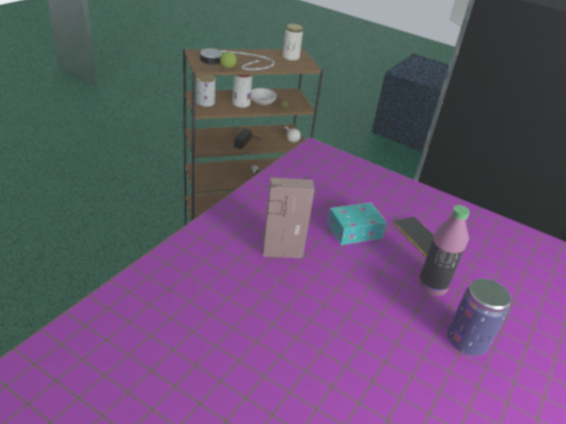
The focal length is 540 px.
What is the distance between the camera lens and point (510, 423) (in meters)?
0.921

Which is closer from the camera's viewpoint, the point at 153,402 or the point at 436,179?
the point at 153,402

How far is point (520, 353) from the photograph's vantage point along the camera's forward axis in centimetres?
105.0

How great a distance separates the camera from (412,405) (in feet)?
3.047

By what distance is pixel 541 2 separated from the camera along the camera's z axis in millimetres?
1839

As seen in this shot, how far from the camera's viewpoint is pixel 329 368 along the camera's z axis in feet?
3.193

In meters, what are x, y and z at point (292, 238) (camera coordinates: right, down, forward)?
(0.021, 0.059, 1.169)

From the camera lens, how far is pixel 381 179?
1505 millimetres

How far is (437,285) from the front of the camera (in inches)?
44.80

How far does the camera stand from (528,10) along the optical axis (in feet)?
6.076

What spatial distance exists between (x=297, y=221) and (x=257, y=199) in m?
0.249

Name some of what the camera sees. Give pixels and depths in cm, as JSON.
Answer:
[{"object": "bottle", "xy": [445, 253], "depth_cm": 108.7}, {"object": "box", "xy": [356, 223], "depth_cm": 124.9}, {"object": "jar", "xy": [479, 317], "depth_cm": 96.7}]

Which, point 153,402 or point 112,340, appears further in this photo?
point 112,340

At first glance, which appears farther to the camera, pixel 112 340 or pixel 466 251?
pixel 466 251

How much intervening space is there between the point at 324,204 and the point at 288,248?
0.774 ft

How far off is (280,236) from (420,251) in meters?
0.347

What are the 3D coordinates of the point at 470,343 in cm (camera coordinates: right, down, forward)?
(35.4, 24.8, 100.7)

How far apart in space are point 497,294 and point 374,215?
1.241 ft
